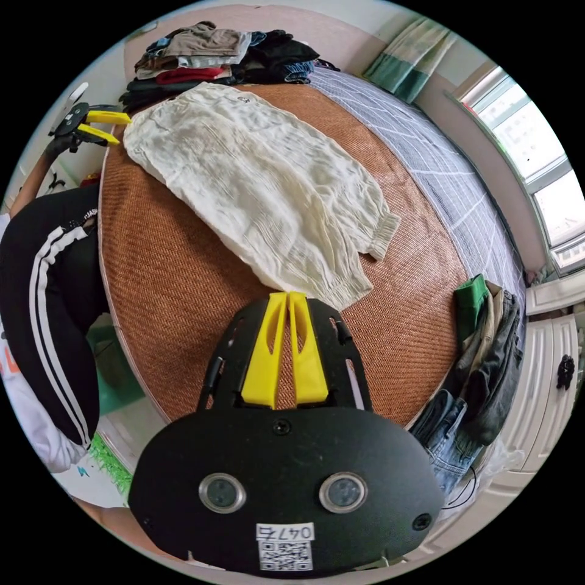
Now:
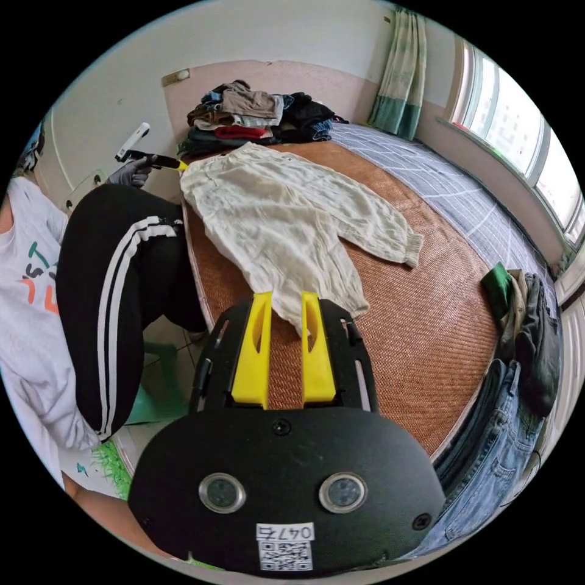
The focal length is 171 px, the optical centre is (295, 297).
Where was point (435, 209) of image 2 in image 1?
[422, 190]
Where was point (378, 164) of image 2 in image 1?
[363, 120]
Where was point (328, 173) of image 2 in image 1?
[288, 122]
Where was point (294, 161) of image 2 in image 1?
[251, 104]
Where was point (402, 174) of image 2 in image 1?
[390, 138]
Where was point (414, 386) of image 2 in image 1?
hidden
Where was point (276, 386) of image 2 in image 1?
hidden
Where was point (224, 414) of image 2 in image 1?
on the gripper
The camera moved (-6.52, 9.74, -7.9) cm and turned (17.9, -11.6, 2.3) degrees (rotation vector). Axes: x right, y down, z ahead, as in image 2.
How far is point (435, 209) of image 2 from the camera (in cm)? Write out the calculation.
In image 1: (422, 190)
Lens distortion: too large to triangulate
Depth: about 43.9 cm
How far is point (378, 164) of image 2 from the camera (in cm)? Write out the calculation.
In image 1: (363, 120)
Lens distortion: too large to triangulate
Depth: about 55.6 cm
